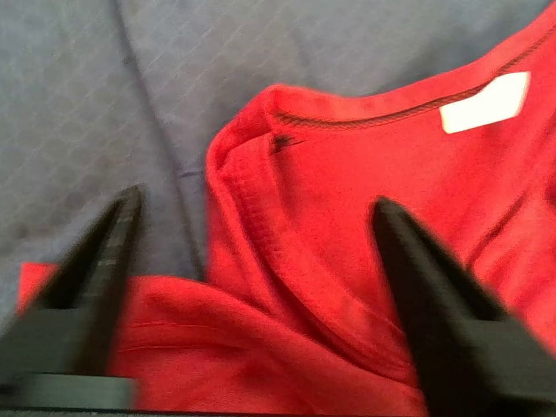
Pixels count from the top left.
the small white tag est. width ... 0.5 inches
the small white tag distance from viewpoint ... 5.6 inches
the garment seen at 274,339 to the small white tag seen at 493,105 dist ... 4.8 inches
